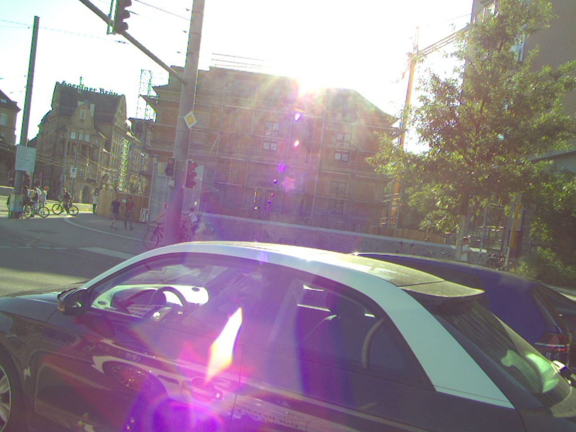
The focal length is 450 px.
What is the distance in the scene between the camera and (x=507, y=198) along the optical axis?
945 centimetres

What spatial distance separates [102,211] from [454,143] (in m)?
32.2

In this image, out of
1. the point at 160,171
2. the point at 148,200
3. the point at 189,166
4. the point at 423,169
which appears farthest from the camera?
the point at 148,200

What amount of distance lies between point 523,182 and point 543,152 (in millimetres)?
1304

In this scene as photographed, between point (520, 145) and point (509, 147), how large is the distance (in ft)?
0.79

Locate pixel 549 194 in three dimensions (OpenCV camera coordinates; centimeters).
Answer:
(502, -40, 903)

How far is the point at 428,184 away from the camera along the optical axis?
1059 cm

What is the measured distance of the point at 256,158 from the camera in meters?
37.4

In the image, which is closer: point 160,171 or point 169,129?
point 160,171

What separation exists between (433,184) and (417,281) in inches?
308

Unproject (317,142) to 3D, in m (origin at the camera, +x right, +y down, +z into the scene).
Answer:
(2.44, -6.02, 38.54)

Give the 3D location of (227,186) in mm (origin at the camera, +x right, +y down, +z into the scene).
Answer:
(-5130, -2399, 38002)

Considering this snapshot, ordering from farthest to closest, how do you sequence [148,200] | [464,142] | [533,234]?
[148,200] → [533,234] → [464,142]

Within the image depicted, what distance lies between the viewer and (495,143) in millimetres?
8996

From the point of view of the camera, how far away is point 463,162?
9966mm

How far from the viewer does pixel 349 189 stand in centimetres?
3856

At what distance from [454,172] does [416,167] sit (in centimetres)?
80

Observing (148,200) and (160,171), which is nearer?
(160,171)

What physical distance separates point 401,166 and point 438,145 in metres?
0.86

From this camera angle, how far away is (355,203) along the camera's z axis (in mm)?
38687

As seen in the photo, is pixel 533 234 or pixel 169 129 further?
pixel 169 129

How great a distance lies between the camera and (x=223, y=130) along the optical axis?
3617 centimetres

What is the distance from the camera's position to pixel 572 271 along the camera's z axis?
23166mm
